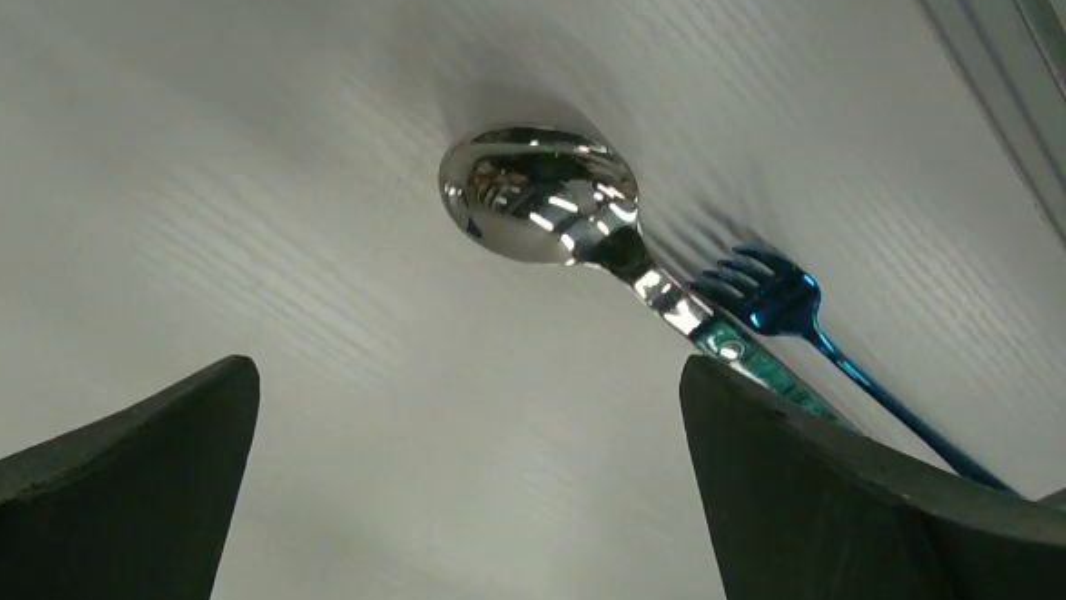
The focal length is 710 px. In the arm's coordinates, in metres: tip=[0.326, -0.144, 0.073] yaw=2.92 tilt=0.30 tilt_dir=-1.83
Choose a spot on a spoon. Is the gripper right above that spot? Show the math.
Spoon: at (540, 193)
Spot straight below the gripper: (466, 244)
Gap right in the picture ≈ 0.018 m
Gap up in the picture ≈ 0.016 m
Picture right, in the arm's axes = (cos(yaw), sin(yaw)) = (cos(2.92), sin(2.92)) = (-0.976, 0.220)
Picture up, in the arm's axes = (-sin(yaw), cos(yaw)) = (-0.220, -0.976)
Move = gap right × picture right + gap up × picture up = 0.018 × (-0.976, 0.220) + 0.016 × (-0.220, -0.976) = (-0.021, -0.012) m
Goal = tip + move = (0.326, -0.144) + (-0.021, -0.012) = (0.305, -0.156) m
Distance to move = √((-0.021)² + (-0.012)²) = 0.024 m
Lined up (within 0.02 m)? 0.024 ≥ 0.02, so no
